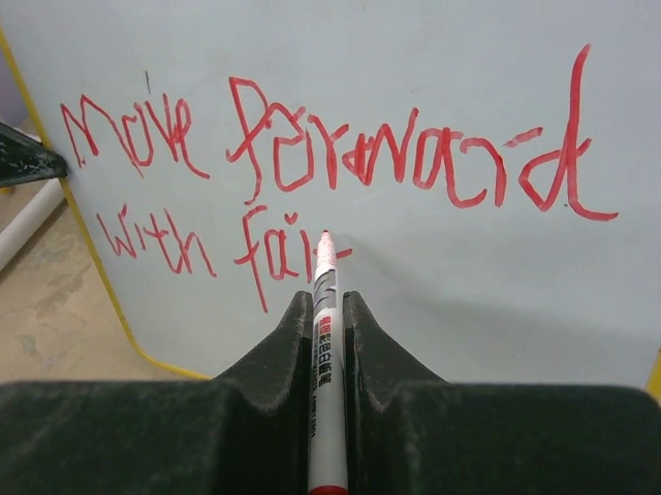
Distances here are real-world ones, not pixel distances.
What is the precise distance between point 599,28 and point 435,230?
0.10 meters

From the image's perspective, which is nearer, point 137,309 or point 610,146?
point 610,146

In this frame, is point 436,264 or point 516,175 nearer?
point 516,175

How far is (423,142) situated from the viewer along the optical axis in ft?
0.60

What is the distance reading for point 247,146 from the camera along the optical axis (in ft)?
0.73

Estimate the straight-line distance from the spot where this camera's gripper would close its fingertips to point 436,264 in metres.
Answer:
0.08

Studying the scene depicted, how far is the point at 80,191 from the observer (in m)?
0.30

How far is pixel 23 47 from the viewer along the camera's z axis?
0.26 metres

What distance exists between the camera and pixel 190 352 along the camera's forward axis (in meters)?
0.34

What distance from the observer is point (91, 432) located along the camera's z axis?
33 mm

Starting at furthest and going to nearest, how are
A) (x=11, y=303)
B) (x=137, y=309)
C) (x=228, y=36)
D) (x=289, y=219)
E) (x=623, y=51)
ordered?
(x=11, y=303) > (x=137, y=309) > (x=289, y=219) > (x=228, y=36) > (x=623, y=51)

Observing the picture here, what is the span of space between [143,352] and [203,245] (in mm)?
152

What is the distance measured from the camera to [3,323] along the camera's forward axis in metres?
0.47

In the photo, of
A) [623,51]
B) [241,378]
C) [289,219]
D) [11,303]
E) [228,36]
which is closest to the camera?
[241,378]

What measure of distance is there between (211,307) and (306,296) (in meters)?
0.18

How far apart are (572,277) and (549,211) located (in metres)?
0.03

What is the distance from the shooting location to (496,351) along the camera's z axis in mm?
218

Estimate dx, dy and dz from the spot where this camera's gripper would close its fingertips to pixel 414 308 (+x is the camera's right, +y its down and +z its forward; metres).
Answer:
(0.043, 0.003, 0.080)

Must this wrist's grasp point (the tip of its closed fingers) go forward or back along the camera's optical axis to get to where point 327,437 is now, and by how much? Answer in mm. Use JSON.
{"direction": "back", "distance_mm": 55}

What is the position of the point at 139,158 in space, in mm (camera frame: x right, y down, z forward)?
(-110, -52, 260)

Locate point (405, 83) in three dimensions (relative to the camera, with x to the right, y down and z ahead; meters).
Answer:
(0.029, -0.064, 0.176)

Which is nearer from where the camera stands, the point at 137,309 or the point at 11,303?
the point at 137,309

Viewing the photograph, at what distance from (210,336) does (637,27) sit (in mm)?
287

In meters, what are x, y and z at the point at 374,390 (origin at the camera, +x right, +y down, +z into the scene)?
(0.007, 0.022, 0.069)

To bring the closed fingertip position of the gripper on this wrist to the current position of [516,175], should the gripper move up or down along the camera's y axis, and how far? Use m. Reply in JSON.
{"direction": "up", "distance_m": 0.056}

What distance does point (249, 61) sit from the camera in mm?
200

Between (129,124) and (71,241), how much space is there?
325 mm
